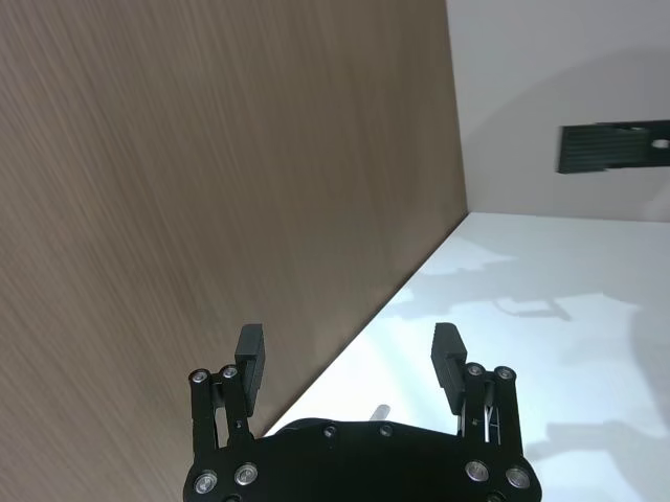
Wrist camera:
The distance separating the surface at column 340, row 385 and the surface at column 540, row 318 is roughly twenty-six centimetres.
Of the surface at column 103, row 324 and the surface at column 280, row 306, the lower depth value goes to the surface at column 103, row 324.
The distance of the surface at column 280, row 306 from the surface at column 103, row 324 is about eighteen centimetres.
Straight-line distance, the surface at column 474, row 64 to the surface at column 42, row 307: sixty-seven centimetres.
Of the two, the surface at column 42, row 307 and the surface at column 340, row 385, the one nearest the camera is the surface at column 42, row 307.
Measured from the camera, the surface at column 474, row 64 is sixty-seven centimetres away.
